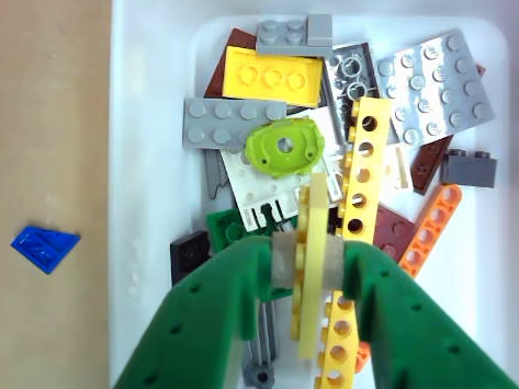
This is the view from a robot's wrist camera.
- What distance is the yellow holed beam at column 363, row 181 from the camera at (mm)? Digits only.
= 198
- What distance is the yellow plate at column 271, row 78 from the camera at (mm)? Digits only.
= 206
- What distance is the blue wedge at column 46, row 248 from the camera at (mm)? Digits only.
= 238
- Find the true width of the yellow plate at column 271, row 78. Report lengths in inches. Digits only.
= 0.9
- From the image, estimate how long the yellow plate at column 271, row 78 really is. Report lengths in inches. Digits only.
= 2.1
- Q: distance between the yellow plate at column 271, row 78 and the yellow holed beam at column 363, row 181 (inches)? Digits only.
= 2.9
